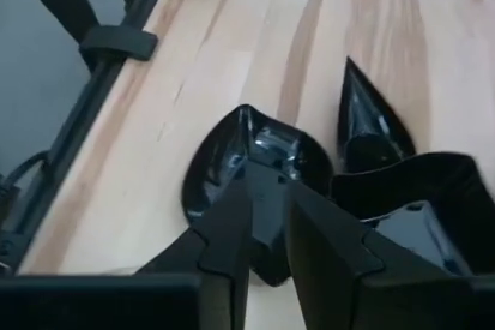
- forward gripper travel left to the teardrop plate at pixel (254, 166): 117 millimetres
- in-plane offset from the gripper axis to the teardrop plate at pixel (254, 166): right by 4 millimetres, down by 49 millimetres
